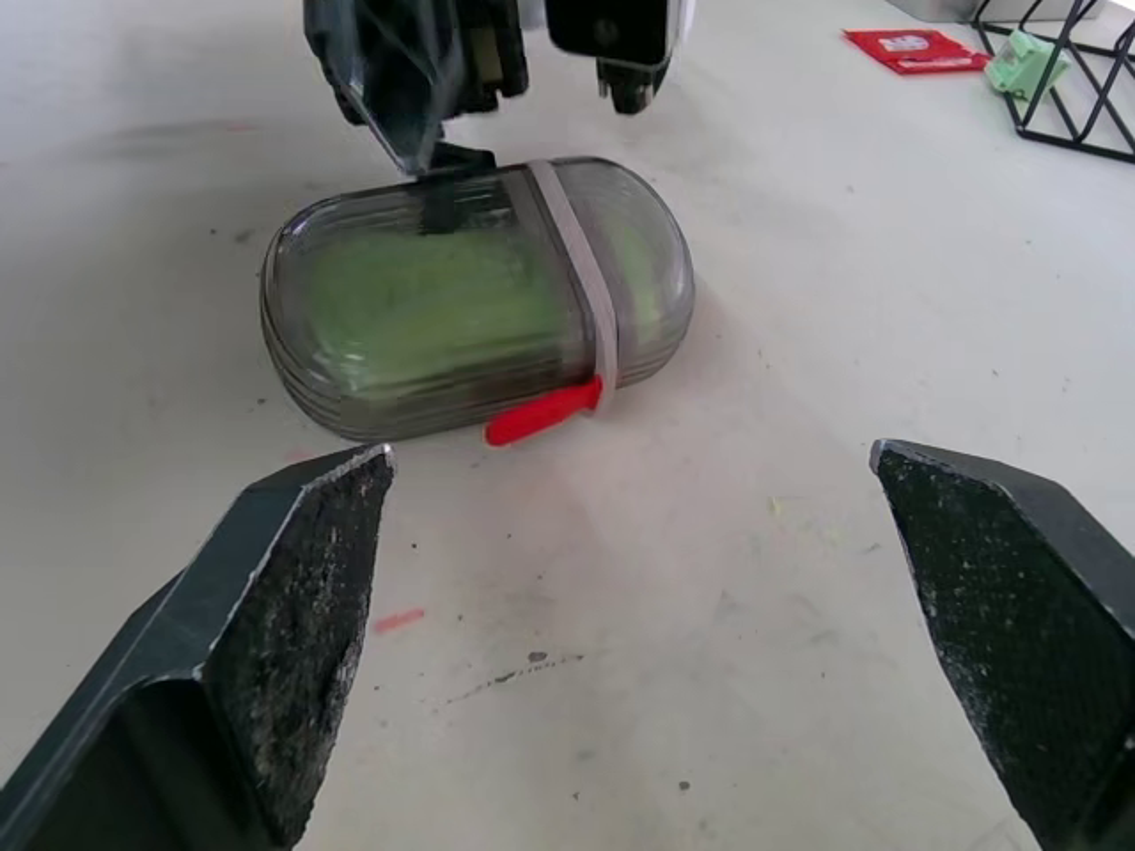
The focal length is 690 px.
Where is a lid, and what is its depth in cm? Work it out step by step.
Pixel: (428, 305)
Edge pixels: (265, 335), (689, 262)
Span in the image = √((689 - 265)² + (335 - 262)²) = 430 px
True span ≈ 11.1 cm
Depth = focal length · true span / span in the image = 690 · 11.1 / 430 = 17.8 cm
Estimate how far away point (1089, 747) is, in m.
0.06
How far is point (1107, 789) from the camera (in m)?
0.06
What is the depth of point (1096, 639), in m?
0.06
